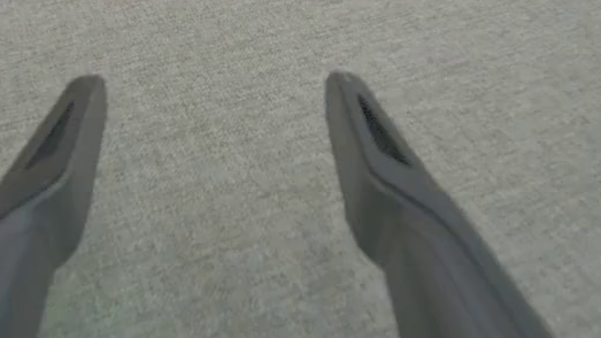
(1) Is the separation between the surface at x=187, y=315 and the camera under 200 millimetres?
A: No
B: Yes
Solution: B
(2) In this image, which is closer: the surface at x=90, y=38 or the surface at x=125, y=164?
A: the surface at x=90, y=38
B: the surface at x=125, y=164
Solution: B
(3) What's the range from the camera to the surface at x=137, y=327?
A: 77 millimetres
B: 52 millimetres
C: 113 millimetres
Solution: C
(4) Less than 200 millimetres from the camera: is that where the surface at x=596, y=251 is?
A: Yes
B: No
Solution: A
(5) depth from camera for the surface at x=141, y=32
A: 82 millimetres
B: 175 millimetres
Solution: B
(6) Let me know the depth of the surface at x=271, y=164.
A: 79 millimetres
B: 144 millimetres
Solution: B
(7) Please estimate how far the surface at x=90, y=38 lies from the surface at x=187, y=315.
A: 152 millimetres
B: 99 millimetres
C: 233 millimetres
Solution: B
